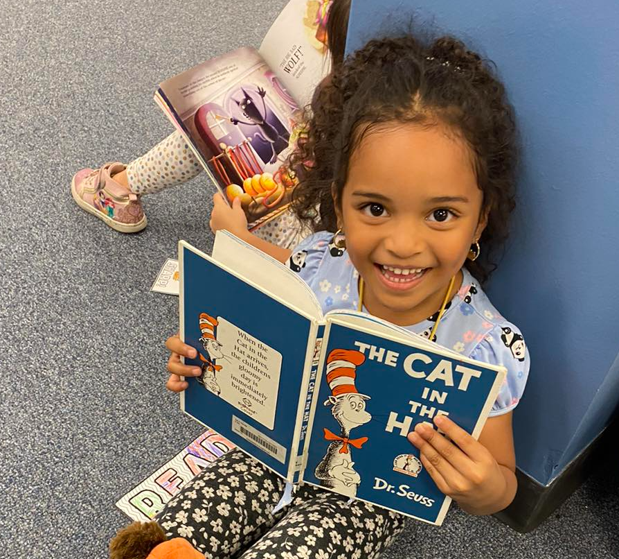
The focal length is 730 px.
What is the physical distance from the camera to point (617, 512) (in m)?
1.08

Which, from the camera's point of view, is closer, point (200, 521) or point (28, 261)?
point (200, 521)

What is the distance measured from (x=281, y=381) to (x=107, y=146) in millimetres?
1055

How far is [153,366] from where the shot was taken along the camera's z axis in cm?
124

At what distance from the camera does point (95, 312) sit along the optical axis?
1.31 meters

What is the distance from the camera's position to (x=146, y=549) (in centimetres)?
76

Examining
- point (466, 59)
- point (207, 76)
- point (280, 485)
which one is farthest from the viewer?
point (207, 76)

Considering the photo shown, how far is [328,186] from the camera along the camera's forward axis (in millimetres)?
893

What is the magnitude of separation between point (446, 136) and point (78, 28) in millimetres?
1559

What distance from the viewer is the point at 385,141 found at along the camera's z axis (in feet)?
2.34

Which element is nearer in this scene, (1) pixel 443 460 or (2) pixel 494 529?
(1) pixel 443 460

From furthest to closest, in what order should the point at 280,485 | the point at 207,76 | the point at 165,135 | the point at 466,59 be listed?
the point at 165,135 > the point at 207,76 > the point at 280,485 > the point at 466,59

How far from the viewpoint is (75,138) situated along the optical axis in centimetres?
166

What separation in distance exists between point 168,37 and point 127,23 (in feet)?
0.43

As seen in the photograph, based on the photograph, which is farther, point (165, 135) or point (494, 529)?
point (165, 135)

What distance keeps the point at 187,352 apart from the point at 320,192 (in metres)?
0.26

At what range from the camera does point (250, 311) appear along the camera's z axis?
75 centimetres

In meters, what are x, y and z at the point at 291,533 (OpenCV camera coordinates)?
(-0.02, 0.29, 0.83)

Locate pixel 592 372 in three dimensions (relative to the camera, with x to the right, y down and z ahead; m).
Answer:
(0.33, 0.11, 0.84)

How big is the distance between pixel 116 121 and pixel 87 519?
100cm

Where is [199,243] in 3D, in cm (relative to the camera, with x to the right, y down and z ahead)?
(-22, -7, 149)

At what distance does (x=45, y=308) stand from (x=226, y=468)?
56 centimetres

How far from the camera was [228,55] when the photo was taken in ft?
4.23
